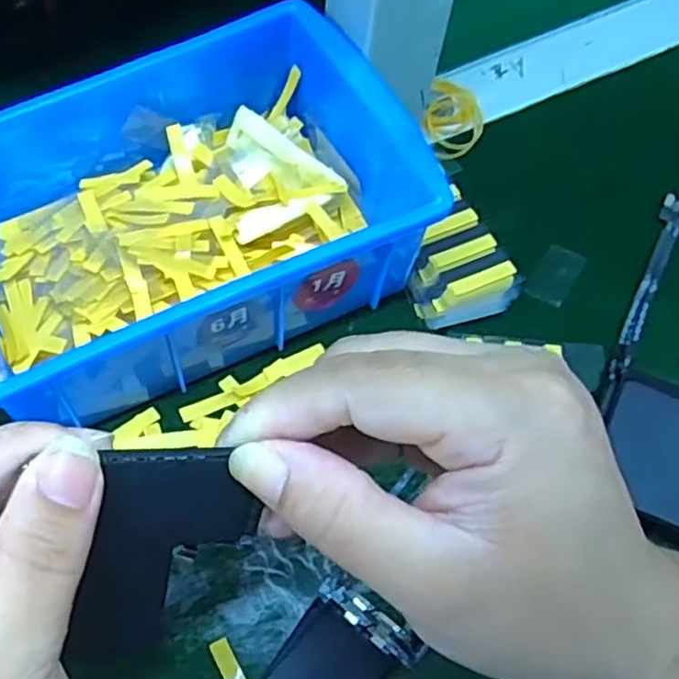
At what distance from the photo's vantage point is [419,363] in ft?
0.514

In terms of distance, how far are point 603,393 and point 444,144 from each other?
0.516 ft

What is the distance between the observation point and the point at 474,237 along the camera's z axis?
0.351 meters

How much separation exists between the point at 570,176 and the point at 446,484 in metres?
0.303

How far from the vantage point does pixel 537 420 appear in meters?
0.152

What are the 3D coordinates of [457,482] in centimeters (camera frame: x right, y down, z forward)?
(2.5, 3.2, 15.8)

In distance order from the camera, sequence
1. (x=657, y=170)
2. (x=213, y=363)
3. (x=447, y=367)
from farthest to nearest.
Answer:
(x=657, y=170)
(x=213, y=363)
(x=447, y=367)

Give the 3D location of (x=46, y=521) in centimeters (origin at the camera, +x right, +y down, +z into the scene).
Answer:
(-6.1, 3.8, 13.5)

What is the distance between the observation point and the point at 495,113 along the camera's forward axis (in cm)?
41.0

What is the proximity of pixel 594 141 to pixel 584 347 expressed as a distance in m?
0.150

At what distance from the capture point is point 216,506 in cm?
17.3

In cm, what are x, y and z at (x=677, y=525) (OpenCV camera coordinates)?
(12.6, 7.2, 28.3)

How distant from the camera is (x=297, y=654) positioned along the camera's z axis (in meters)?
0.240

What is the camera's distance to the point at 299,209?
0.326m

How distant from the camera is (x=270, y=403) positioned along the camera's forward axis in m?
0.164

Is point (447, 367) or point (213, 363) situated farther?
point (213, 363)

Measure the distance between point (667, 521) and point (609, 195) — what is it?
0.184m

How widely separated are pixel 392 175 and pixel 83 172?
0.151m

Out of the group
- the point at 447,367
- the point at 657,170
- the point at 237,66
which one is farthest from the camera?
the point at 657,170

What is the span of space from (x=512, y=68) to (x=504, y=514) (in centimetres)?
34.2

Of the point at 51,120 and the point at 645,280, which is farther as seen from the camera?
the point at 645,280

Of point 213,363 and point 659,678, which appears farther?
point 213,363

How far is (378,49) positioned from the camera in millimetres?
322
